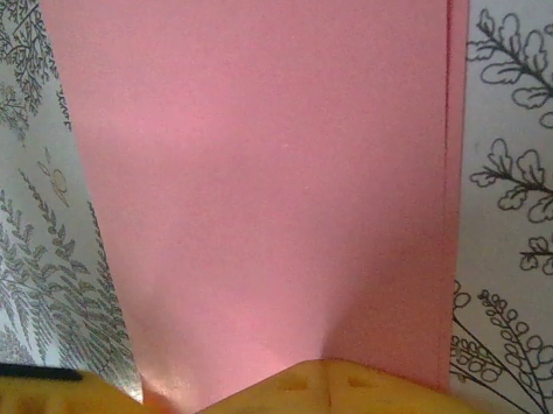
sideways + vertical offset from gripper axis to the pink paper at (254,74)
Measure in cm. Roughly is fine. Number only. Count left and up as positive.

[1, 6]

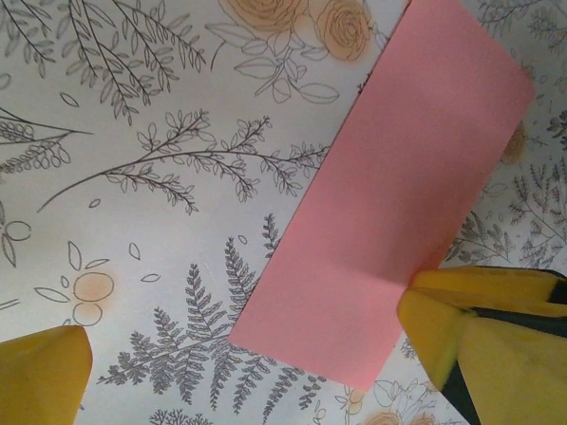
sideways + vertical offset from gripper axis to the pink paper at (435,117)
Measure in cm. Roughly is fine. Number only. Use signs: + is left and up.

[-9, 3]

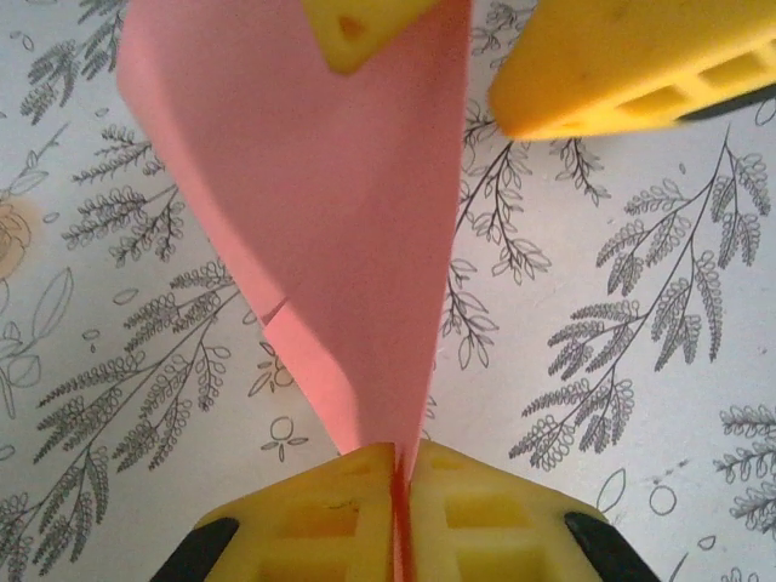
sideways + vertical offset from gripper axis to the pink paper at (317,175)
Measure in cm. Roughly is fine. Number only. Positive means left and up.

[2, 4]

